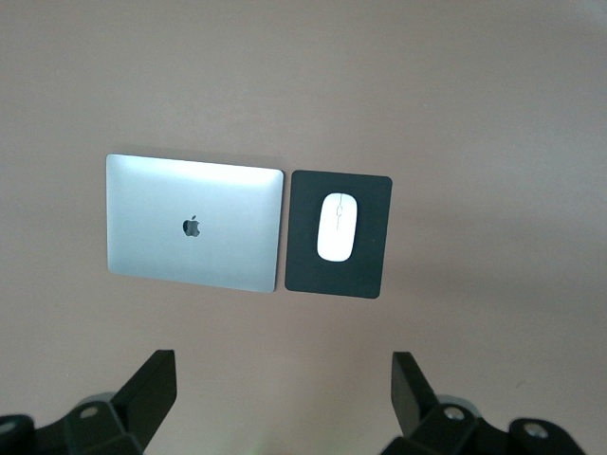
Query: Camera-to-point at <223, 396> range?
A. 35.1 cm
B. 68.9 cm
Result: B
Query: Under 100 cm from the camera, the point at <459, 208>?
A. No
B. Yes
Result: B
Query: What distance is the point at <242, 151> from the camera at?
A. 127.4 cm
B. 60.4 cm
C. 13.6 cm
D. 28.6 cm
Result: B
